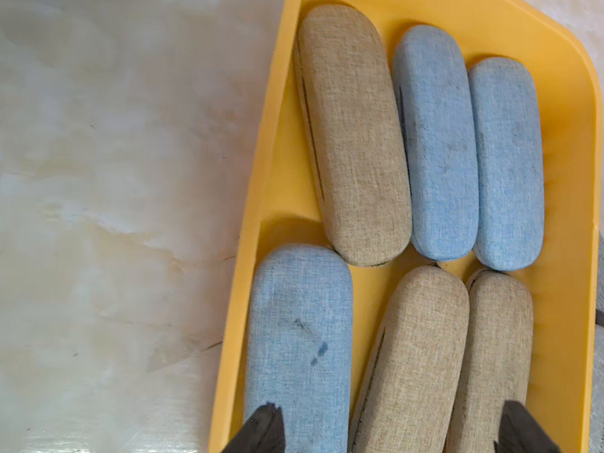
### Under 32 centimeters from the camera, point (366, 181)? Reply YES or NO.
YES

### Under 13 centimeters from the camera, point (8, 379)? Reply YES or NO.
NO

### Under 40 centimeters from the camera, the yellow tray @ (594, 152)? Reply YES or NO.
YES

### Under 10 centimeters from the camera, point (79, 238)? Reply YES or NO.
NO

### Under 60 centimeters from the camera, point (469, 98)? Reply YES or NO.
YES

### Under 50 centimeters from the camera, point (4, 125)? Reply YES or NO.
YES

